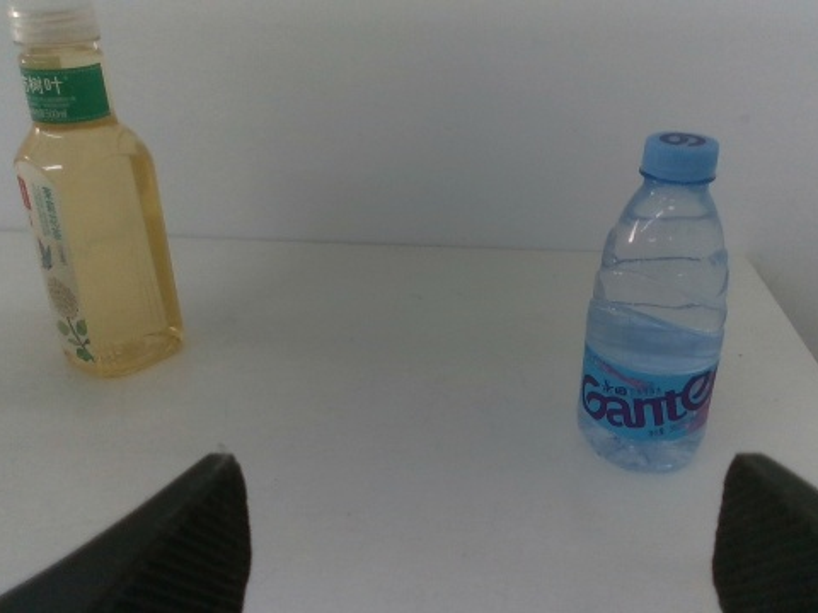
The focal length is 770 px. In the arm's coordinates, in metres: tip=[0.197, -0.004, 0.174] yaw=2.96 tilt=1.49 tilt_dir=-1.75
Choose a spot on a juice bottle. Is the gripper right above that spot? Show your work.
Juice bottle: pixel (82, 215)
Spot straight below the gripper: below the picture
Gap right in the picture: about -0.196 m
Gap up in the picture: about 0.290 m
Picture right, in the arm's axes = (cos(yaw), sin(yaw)) = (cos(2.96), sin(2.96)) = (-0.984, 0.181)
Picture up, in the arm's axes = (-sin(yaw), cos(yaw)) = (-0.181, -0.984)
Move = gap right * picture right + gap up * picture up = -0.196 * (-0.984, 0.181) + 0.290 * (-0.181, -0.984) = (0.140, -0.321) m
Goal = tip + move = (0.197, -0.004) + (0.140, -0.321) = (0.337, -0.325) m
Length of the move = sqrt(0.140^2 + (-0.321)^2) = 0.350 m
Lined up (within 0.02 m)? 0.350 >= 0.02, so no
